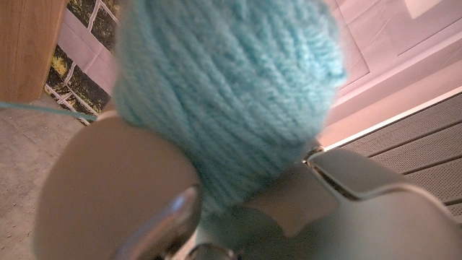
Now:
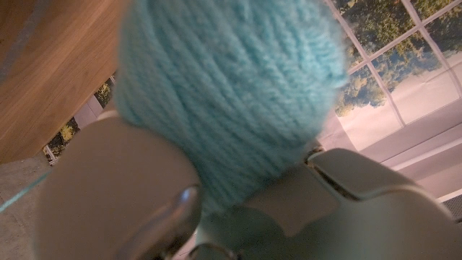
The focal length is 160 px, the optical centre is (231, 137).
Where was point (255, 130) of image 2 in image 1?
moved
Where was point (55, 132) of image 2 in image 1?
[46, 67]
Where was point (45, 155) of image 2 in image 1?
[50, 95]
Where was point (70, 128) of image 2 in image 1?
[60, 59]
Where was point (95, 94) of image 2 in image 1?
[68, 6]
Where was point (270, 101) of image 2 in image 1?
moved
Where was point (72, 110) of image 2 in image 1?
[51, 33]
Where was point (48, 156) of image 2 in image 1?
[52, 95]
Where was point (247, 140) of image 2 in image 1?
moved
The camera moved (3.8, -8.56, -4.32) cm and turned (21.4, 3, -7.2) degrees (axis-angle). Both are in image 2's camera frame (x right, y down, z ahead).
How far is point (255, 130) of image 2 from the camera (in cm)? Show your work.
Same point in image 1: it moved, so can't triangulate
Estimated depth ≈ 6.4 cm
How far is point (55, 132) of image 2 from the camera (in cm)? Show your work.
Same point in image 1: (46, 67)
Lens distortion: small, but non-square pixels can throw off triangulation
Estimated depth ≈ 71.6 cm
